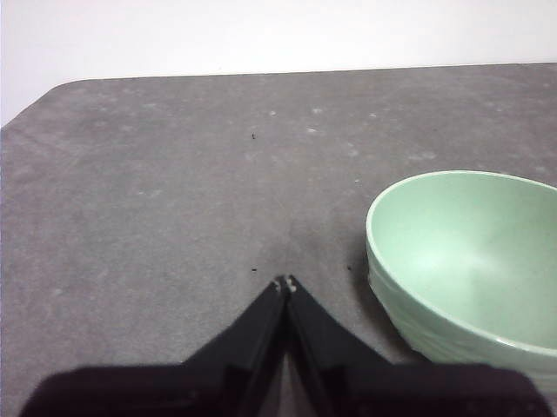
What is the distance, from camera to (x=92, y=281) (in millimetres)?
301

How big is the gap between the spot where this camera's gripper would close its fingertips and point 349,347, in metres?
0.050

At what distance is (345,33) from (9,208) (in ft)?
2.017

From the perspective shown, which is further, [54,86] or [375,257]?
[54,86]

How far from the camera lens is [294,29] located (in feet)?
2.385

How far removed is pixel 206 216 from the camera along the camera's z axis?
0.369 m

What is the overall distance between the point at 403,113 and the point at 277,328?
1.738ft

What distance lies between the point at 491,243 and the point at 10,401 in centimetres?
32.2

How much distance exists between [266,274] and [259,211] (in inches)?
3.39

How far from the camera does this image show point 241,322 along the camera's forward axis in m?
0.097

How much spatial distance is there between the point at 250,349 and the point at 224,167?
37.8 cm

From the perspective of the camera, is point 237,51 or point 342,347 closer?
point 342,347

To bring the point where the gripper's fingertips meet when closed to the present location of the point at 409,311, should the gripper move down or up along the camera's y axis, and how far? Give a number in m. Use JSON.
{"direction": "down", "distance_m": 0.023}

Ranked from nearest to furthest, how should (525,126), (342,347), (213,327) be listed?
(342,347) < (213,327) < (525,126)

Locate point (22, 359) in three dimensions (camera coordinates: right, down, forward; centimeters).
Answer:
(-16.4, 9.4, 24.7)

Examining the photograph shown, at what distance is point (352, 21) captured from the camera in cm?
72.8

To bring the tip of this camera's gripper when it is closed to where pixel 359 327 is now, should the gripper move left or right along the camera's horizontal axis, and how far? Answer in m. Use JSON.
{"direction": "right", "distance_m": 0.050}

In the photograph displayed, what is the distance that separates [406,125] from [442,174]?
28.2cm

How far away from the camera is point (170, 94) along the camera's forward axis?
66.7 centimetres

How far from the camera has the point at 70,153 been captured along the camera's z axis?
48.1 centimetres

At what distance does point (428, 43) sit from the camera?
76.2 centimetres

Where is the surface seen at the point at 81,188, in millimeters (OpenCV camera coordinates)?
(-212, -22, 414)

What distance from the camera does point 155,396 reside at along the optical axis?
52 mm

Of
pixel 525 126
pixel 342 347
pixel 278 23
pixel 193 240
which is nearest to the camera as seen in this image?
pixel 342 347

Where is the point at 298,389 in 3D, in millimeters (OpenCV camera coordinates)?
(3, 46, 100)

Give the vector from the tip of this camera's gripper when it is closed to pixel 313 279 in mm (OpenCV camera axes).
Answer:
(22, 27, 168)

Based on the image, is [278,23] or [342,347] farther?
[278,23]
